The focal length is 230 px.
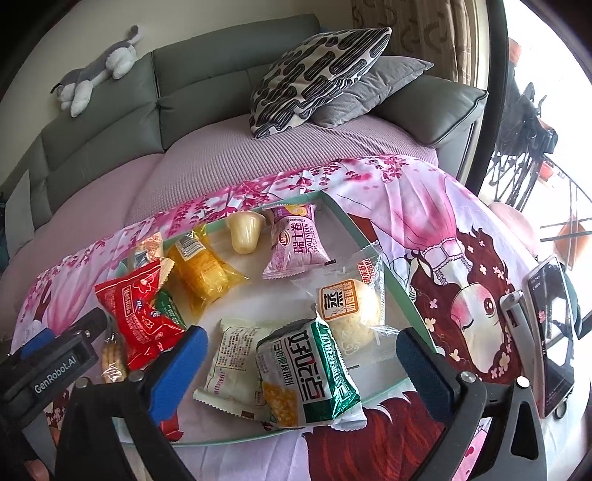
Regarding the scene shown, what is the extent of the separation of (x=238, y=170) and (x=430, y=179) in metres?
0.351

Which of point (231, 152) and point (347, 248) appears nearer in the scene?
point (347, 248)

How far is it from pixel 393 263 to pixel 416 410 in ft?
0.491

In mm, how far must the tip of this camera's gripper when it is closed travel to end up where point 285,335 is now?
13

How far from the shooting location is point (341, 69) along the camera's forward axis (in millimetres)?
352

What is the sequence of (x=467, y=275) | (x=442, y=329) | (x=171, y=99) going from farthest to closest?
(x=171, y=99)
(x=467, y=275)
(x=442, y=329)

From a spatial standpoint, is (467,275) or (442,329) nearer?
(442,329)

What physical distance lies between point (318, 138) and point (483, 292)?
42.4cm

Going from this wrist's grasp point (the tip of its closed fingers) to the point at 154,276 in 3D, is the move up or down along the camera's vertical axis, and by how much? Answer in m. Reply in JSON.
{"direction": "up", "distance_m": 0.024}

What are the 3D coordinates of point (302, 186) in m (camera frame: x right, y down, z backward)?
(0.004, -0.115, -0.334)

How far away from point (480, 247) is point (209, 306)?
0.327 meters

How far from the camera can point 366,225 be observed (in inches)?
10.60

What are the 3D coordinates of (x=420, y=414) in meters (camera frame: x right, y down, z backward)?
(0.093, 0.118, -0.129)

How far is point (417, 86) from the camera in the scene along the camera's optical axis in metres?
0.422

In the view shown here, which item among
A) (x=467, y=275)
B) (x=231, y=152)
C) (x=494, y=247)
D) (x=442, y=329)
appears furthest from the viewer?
(x=231, y=152)

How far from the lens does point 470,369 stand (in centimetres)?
14.1

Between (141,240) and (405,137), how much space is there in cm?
61.6

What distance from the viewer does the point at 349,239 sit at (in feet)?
0.790

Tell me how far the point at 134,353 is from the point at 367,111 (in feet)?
2.182

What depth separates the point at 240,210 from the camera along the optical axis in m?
0.312

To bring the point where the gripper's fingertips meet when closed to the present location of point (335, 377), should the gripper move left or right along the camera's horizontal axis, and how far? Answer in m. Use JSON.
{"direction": "right", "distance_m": 0.018}

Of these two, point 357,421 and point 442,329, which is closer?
point 357,421

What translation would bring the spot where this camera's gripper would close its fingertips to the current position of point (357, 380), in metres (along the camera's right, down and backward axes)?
(0.044, 0.057, -0.028)

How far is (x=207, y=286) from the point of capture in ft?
0.635

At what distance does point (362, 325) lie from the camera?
0.139 metres

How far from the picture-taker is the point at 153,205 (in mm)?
385

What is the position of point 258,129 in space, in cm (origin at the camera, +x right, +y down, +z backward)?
(-9.5, -30.5, -45.7)
